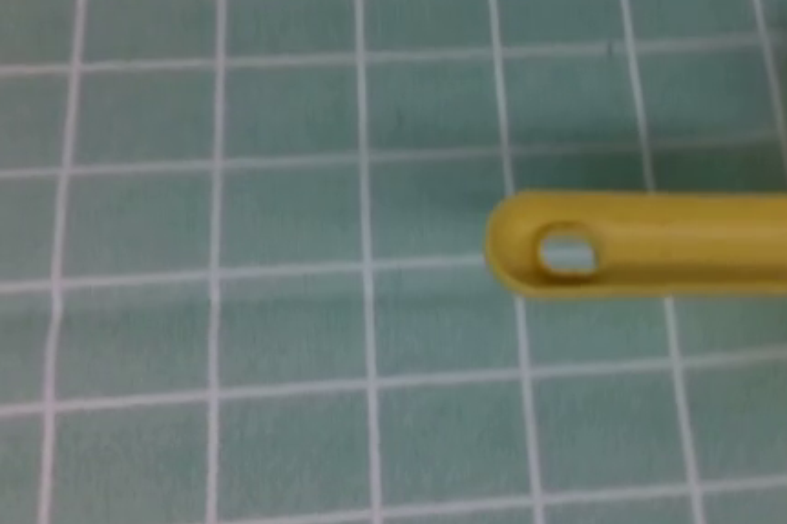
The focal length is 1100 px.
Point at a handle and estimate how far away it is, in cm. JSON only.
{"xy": [654, 245], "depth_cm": 31.0}
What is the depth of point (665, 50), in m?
0.399
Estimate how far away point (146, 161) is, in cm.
37.2
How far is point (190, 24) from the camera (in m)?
0.393
